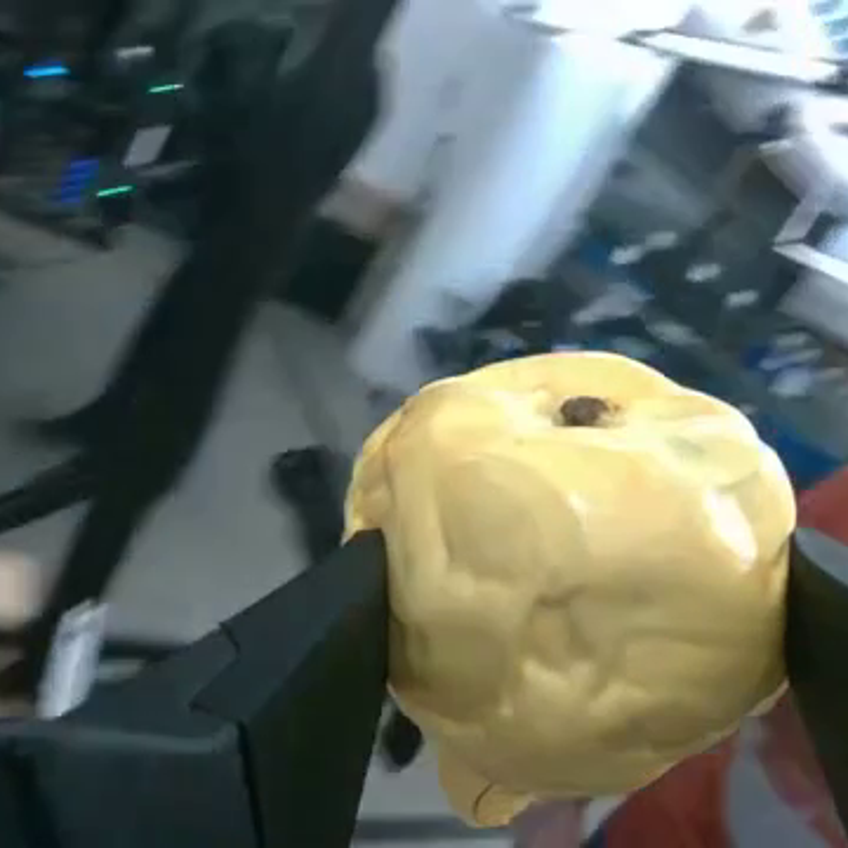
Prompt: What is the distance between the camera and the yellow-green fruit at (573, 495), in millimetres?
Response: 94 mm

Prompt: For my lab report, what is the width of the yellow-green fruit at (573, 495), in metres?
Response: 0.056 m

